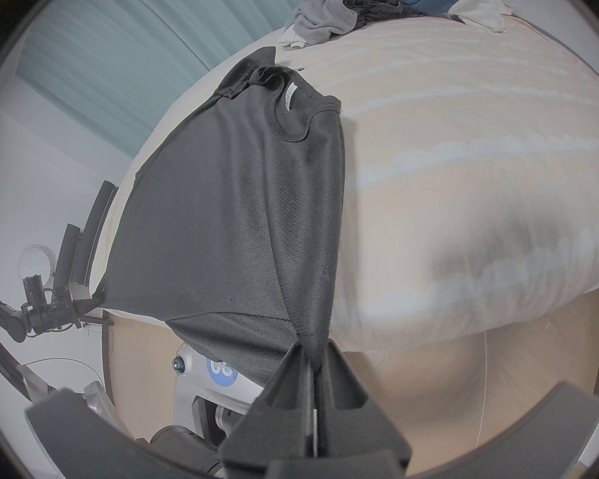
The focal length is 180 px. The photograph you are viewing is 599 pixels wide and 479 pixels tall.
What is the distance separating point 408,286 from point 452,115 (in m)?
0.134

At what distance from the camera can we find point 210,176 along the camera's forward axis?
18.8 centimetres

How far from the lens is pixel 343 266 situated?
0.318ft

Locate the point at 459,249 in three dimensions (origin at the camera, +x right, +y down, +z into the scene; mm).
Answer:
(80, 4, 71)

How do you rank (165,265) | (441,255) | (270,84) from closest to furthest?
(441,255)
(165,265)
(270,84)

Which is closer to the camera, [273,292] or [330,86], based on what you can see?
[273,292]

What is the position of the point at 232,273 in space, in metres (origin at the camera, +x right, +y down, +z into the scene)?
(-0.051, 0.026, 0.131)

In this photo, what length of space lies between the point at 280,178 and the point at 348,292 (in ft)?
0.289

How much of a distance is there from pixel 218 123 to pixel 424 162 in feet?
0.912

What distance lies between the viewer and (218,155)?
19.4cm

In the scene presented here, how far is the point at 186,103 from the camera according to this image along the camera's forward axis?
1.923 feet

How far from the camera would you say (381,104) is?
4.85 inches

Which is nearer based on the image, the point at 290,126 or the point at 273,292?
the point at 273,292

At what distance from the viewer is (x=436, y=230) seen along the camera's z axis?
7.9 cm

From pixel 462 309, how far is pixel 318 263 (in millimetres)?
84

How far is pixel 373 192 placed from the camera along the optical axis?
10.1 centimetres

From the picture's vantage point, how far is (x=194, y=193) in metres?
0.193

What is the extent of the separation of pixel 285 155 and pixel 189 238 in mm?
126

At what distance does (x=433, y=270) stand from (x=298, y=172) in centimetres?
10.1

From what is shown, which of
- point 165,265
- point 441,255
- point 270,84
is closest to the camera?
point 441,255

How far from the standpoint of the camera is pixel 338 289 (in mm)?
95

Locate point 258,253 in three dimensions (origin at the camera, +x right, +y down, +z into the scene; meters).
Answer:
(-0.028, 0.010, 0.123)
